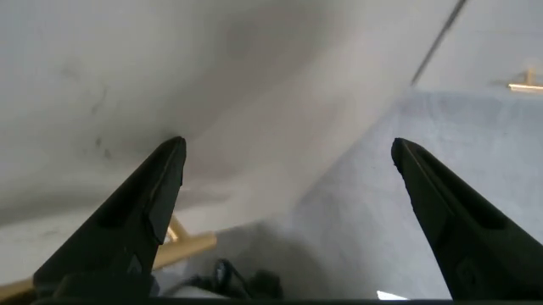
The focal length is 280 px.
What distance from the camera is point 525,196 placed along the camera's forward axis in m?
0.618

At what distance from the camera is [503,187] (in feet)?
2.076

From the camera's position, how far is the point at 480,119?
673 mm

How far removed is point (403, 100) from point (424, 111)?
59 millimetres

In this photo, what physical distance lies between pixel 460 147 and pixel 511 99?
165 millimetres

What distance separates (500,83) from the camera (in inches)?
20.71

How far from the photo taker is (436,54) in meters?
0.473

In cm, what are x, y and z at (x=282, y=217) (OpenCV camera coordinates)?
(3.6, 18.3, 75.9)

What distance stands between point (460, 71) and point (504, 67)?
0.063m

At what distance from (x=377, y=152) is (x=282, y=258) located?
1.225 feet

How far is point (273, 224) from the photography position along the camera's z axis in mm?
761

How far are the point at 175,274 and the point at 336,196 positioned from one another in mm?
518

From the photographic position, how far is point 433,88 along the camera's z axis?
600 mm

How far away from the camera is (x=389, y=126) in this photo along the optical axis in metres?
0.727

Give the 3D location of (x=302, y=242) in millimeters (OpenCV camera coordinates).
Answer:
(86, 243, 729)

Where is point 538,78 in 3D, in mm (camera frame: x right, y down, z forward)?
(471, -126, 484)

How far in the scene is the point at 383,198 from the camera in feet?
2.287

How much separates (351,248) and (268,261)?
0.221 meters
